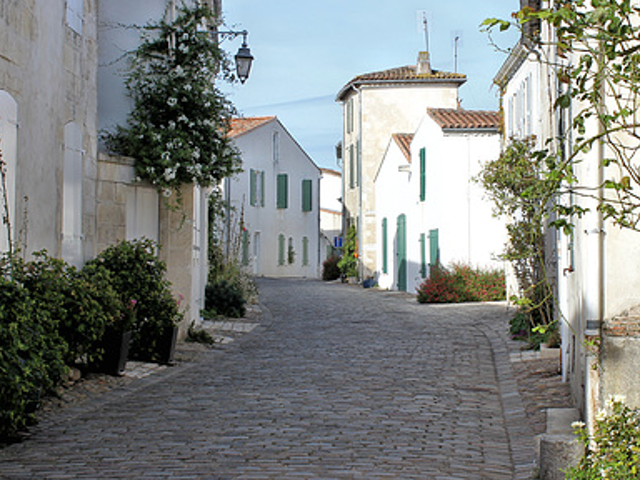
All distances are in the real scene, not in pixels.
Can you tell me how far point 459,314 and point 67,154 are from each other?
10791 mm

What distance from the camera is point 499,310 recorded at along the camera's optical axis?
71.6ft

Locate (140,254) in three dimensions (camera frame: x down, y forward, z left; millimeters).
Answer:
(175, 13214, 2231)

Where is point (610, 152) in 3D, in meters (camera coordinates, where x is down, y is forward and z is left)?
(-0.63, 7.42, -2.08)

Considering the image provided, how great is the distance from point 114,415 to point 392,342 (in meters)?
7.21

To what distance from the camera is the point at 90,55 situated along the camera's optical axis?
14.0 m

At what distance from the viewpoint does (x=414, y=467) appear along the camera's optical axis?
24.1ft

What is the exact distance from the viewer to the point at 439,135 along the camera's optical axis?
89.1ft

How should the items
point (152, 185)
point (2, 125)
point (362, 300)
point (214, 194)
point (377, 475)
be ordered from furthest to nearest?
point (362, 300)
point (214, 194)
point (152, 185)
point (2, 125)
point (377, 475)

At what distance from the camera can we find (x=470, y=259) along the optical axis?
26.4 metres

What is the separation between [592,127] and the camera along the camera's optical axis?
768 centimetres

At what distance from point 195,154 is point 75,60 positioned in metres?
2.50

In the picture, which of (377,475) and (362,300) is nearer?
(377,475)

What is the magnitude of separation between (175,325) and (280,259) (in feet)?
106

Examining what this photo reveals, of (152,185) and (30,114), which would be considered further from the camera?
(152,185)

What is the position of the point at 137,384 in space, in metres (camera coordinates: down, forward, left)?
(1.58, 11.68, 2.00)

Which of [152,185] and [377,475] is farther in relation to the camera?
[152,185]

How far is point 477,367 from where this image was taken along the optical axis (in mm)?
13106

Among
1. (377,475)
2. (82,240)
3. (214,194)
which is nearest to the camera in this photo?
(377,475)

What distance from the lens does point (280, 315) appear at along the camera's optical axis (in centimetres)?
2170

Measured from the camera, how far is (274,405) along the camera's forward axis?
10.1 meters

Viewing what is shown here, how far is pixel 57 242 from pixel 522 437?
6.00 metres

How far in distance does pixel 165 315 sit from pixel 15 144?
3.55m
